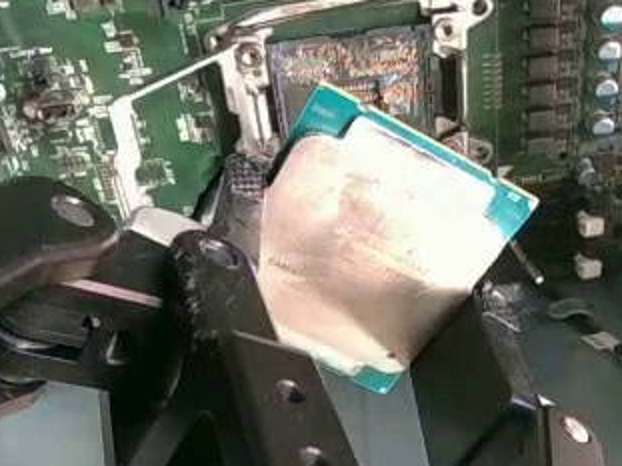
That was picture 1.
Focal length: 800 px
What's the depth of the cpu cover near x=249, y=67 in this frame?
Around 0.293 m.
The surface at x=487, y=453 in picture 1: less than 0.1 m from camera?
No.
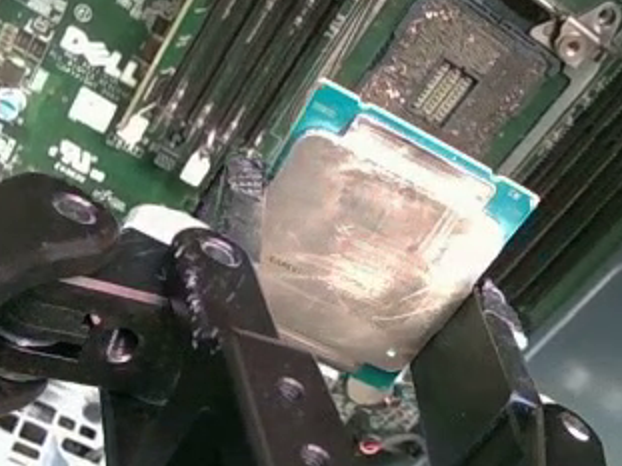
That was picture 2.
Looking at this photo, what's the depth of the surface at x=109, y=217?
Around 0.108 m.
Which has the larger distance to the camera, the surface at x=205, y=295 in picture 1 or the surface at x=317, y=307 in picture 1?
The surface at x=317, y=307 in picture 1.
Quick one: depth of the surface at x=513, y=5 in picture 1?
Around 0.287 m.
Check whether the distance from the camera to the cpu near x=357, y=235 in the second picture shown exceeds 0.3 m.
No.
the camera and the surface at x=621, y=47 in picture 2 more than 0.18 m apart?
Yes.
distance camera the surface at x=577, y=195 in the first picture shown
Around 0.320 m.
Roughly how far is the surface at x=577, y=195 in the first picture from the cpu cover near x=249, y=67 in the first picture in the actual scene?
Around 0.138 m.
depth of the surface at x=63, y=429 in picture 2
Around 0.337 m.
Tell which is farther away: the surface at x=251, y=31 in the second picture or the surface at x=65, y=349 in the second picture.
The surface at x=251, y=31 in the second picture.
